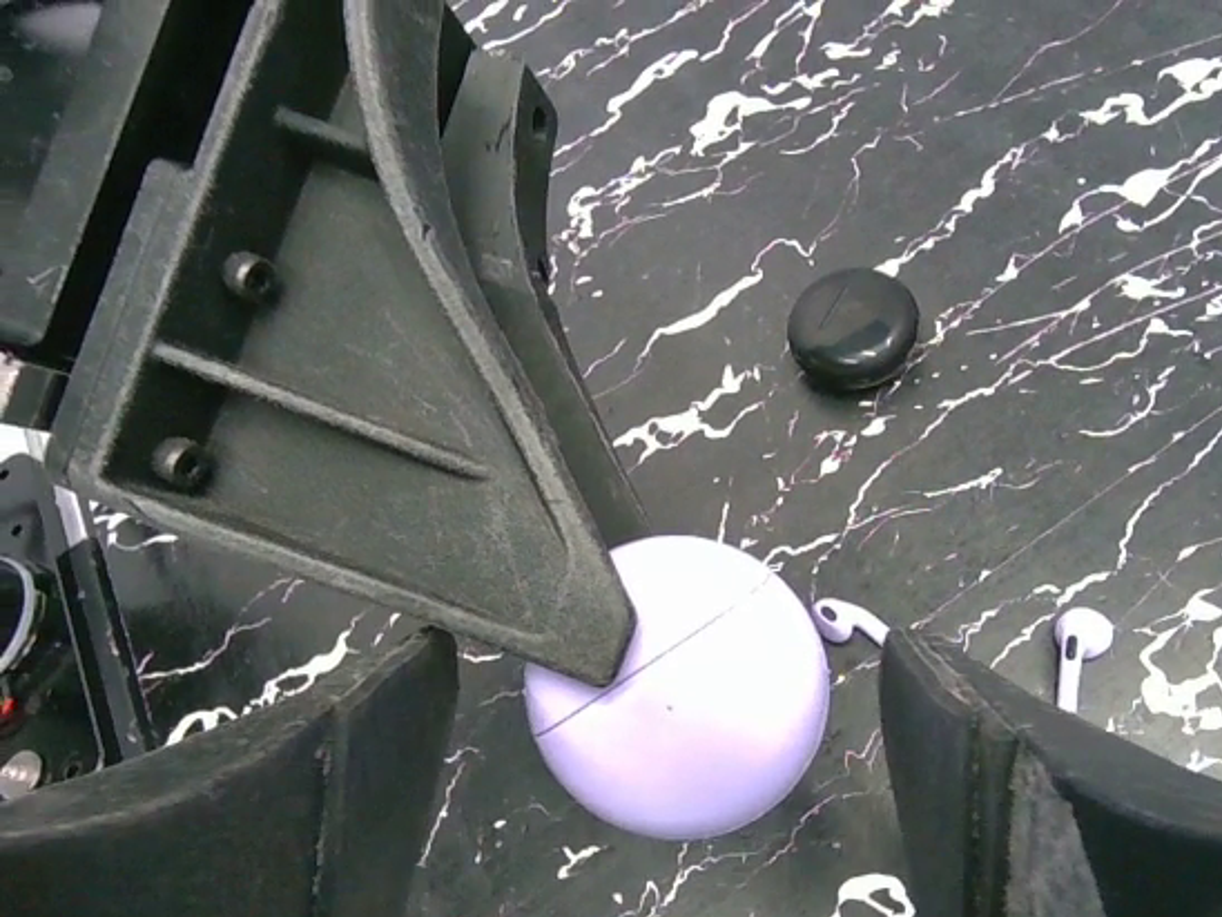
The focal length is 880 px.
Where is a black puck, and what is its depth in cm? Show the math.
Location: (855, 322)
Endpoints: (788, 329), (917, 329)
Apparent size = 917 - 788 = 129 px
Real size ≈ 4.8 cm
Depth = focal length · real size / apparent size = 880 · 4.8 / 129 = 32.7 cm
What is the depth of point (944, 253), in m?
0.349
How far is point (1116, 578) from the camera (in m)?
0.282
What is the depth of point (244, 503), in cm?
13.3
